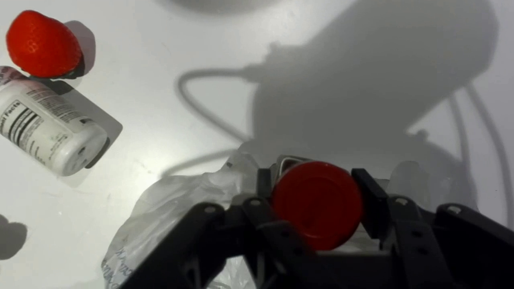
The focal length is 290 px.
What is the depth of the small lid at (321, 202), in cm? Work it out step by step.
Physical size ≈ 4.2 cm
Edge pixels: (288, 171), (354, 232)
Size in the image = √((354 - 288)² + (232 - 171)²) = 90 px
Distance = focal length · physical size / size in the image = 290 · 4.2 / 90 = 13.5 cm
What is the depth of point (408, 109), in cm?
26.8
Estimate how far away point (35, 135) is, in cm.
20.1
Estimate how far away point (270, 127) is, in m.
0.259
